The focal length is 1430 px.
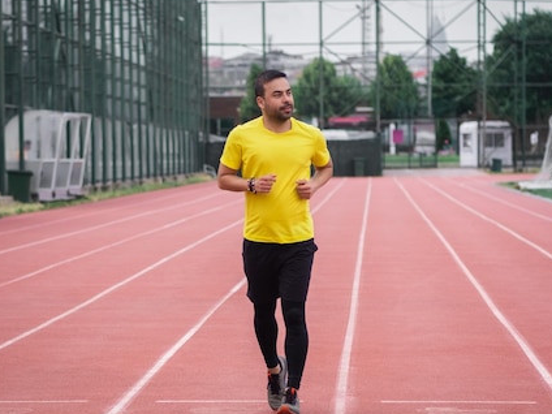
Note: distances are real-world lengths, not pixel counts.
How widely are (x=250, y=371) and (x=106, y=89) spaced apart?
4262 centimetres

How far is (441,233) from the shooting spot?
82.1ft

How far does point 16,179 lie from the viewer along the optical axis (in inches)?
1445

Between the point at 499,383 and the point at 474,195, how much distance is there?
3562 cm

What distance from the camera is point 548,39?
7685cm

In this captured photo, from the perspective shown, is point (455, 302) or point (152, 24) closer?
point (455, 302)

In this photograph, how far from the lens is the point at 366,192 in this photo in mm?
48999

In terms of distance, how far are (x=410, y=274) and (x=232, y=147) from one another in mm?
9510

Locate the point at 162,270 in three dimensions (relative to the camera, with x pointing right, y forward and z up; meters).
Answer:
(-1.42, 17.83, -0.79)

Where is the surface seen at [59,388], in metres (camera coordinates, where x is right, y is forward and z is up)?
(-1.35, 8.90, -1.13)

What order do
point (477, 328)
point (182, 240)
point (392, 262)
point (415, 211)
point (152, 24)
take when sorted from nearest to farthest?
point (477, 328), point (392, 262), point (182, 240), point (415, 211), point (152, 24)

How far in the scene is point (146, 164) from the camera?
59733 millimetres

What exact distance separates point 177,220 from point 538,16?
50.3 meters

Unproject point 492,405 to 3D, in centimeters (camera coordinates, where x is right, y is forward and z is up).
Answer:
(124, 820, -114)

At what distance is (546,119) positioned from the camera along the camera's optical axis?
7828cm

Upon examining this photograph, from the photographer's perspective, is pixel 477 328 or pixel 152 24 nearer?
pixel 477 328

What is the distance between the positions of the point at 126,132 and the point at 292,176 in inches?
1894

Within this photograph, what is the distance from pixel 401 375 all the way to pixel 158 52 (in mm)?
56301

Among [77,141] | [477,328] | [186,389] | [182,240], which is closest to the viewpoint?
[186,389]

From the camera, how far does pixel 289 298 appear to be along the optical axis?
7.73 metres

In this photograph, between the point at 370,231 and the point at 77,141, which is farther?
the point at 77,141

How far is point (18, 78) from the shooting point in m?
38.8

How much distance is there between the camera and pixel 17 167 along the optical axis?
38398mm
